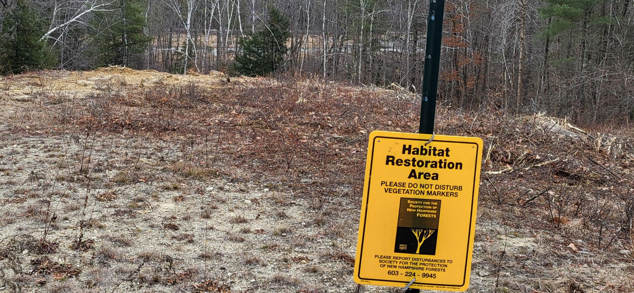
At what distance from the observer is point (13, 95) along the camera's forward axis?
12.1 m

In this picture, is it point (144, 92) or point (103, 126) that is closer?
point (103, 126)

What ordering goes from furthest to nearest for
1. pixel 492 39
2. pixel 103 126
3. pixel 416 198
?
pixel 492 39 > pixel 103 126 > pixel 416 198

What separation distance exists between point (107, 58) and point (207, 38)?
928 centimetres

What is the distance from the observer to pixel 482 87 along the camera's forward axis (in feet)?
97.8

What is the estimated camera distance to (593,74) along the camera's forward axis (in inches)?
1011

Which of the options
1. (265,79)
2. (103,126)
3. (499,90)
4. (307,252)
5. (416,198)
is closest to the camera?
(416,198)

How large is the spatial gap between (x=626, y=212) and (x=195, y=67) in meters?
25.1

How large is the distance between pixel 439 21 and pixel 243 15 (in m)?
45.4

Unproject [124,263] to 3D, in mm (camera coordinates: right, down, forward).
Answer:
(-1599, 976, 4516)

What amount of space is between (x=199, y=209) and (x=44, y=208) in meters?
1.64

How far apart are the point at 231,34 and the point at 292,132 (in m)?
37.0

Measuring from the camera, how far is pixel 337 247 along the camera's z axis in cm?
535

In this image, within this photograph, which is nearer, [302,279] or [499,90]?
[302,279]

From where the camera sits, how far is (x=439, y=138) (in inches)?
70.5

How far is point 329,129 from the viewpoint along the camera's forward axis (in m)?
10.7

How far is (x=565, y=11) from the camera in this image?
24658 millimetres

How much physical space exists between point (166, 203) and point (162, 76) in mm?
12466

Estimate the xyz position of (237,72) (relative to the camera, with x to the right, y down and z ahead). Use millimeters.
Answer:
(-3897, -3608, 27591)

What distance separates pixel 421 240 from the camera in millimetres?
1841

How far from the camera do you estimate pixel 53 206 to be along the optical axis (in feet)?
18.8

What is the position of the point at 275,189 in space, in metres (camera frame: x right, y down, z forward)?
(-0.54, 0.55, 7.16)
